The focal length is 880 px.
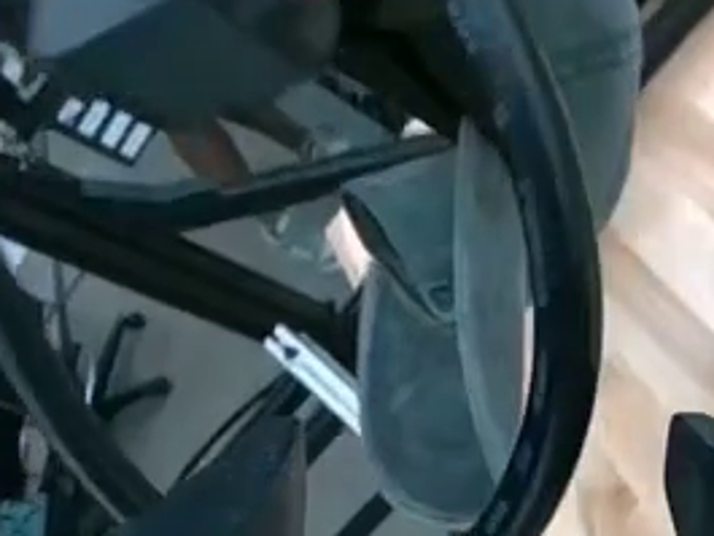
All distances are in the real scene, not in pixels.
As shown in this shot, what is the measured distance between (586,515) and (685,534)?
39.9 centimetres

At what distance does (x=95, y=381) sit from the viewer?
2876 millimetres

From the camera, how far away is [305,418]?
0.69 meters

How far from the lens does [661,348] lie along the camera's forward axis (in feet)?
1.57

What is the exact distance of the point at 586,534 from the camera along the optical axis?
0.47 m

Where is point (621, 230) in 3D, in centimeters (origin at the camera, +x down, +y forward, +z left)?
(-2.3, 53.4, -16.4)

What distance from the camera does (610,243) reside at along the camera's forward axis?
53.6 centimetres

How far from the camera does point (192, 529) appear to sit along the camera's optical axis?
74 mm

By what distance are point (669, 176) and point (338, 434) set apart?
0.994ft

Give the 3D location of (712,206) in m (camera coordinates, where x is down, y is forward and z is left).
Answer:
(-0.036, 0.489, -0.204)

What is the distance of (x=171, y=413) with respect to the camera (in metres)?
2.54

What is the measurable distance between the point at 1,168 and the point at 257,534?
1.437ft

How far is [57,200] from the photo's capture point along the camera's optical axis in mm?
491

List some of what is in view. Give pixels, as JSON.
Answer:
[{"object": "carried cap", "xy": [491, 238]}]
